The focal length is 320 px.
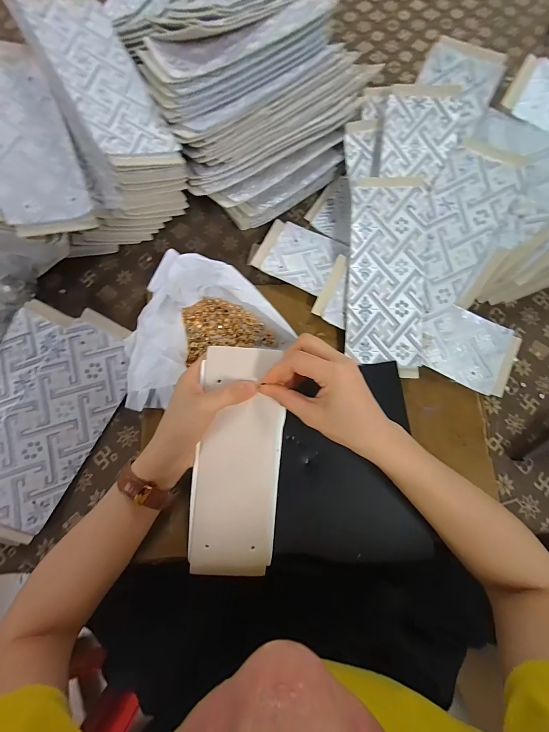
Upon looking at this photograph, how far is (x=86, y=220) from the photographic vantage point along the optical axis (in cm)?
38.1

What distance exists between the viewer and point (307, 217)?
46.1cm

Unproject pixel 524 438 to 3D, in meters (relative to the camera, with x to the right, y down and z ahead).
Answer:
(0.304, 0.089, 0.387)

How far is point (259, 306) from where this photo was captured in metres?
0.382

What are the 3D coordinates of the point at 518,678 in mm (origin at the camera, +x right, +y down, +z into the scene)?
(182, 233, 235)

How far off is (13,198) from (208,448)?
35.2 cm

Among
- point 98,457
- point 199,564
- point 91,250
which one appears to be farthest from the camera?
point 91,250

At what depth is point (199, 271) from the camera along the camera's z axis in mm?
388

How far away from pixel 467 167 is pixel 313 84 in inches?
8.84

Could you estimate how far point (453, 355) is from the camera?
1.315 ft

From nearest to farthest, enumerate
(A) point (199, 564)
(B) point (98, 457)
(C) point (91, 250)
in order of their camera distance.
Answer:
1. (A) point (199, 564)
2. (B) point (98, 457)
3. (C) point (91, 250)

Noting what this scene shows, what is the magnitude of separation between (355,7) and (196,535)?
86.8cm

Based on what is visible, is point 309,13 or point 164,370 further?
point 309,13

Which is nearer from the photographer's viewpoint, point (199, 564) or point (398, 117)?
point (199, 564)

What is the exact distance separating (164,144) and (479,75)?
39.3 centimetres

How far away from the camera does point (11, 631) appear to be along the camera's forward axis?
279mm

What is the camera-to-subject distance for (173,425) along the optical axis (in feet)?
1.000

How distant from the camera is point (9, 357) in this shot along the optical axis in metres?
0.365

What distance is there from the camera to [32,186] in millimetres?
377

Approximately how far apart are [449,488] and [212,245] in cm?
40.2

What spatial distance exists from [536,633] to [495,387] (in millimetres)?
237

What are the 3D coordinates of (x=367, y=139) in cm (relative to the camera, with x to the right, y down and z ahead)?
(12.2, -29.3, 42.3)

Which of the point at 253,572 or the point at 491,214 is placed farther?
the point at 491,214
